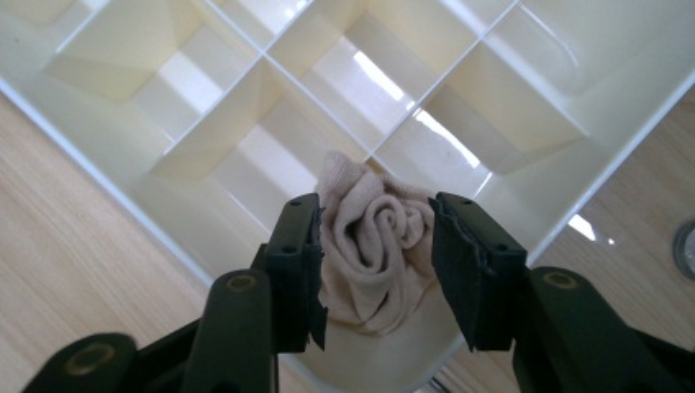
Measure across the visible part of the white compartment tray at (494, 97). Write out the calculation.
Real span ≈ 17.6 cm
Opposite edges: (56, 141), (638, 141)
Span in the image = 638 - 56 = 582 px
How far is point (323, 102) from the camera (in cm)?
18.2
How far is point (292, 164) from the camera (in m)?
0.18
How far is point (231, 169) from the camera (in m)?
0.18
